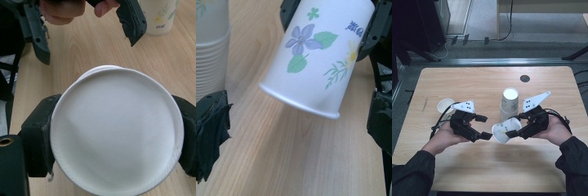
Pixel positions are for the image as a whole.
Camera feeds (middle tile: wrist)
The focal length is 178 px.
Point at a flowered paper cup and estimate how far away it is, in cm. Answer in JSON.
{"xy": [318, 61], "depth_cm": 11.4}
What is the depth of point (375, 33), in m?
0.121
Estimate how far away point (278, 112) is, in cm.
25.3
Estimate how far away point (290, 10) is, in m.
0.136
